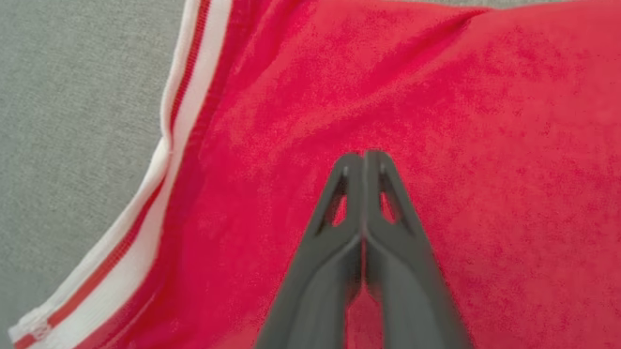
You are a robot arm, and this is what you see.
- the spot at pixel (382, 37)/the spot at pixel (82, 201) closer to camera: The spot at pixel (382, 37).
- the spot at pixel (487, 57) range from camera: 12.8 cm.
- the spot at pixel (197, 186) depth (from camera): 16.6 cm.
